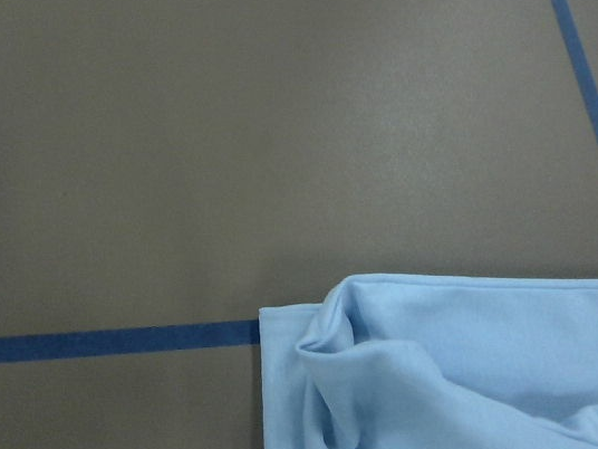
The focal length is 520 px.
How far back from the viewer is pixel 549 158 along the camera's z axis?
10.18 inches

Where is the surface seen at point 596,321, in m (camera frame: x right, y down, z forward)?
(0.129, 0.042, 0.226)

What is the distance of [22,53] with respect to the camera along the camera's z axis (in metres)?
0.242

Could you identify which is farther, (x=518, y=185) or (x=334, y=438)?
(x=518, y=185)

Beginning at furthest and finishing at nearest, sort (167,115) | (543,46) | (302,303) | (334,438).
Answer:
1. (543,46)
2. (167,115)
3. (302,303)
4. (334,438)

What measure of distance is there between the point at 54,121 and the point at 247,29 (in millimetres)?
103

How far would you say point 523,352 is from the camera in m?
0.217

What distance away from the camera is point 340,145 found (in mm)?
245

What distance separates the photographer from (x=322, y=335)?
8.02 inches

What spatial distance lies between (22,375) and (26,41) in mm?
154

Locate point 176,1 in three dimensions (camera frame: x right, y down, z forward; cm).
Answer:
(-6.2, -11.3, 26.2)

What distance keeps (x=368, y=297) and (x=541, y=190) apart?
107 mm

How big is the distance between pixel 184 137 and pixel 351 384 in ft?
0.428

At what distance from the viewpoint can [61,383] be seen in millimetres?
196

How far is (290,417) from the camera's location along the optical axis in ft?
0.653

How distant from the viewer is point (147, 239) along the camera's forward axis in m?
0.220

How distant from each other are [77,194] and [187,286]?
0.207ft

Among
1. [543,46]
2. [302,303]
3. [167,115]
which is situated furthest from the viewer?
[543,46]

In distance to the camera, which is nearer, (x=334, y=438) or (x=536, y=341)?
(x=334, y=438)

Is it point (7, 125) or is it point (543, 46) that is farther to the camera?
point (543, 46)

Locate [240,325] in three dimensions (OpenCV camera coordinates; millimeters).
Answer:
(-24, 41, 212)

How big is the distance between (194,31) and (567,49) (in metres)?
0.200

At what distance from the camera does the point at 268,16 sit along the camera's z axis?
0.266 metres
